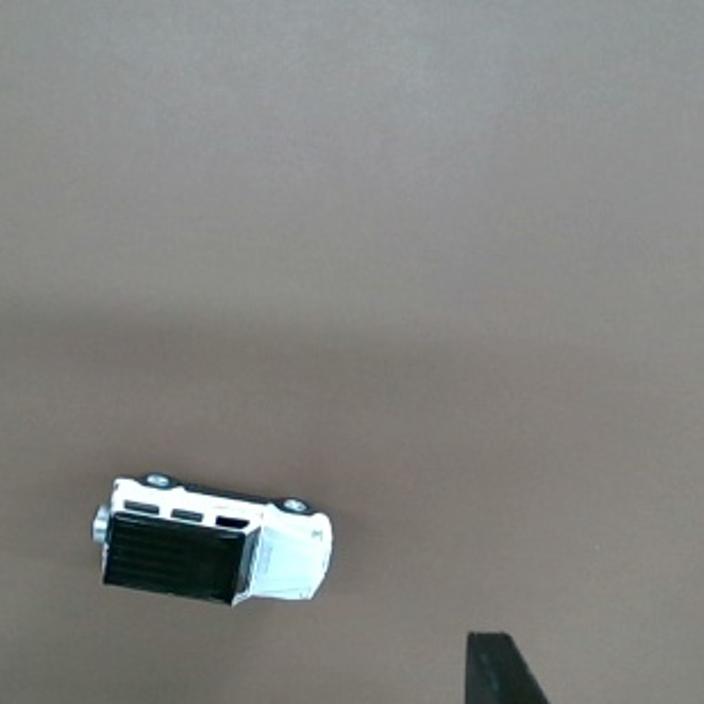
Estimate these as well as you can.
Query: Is the toy small enough across to fit a 0.04 meters opening?
1. Yes
2. No
Result: 2.
Query: wondering how long the toy is
1. 0.26 meters
2. 0.13 meters
Result: 2.
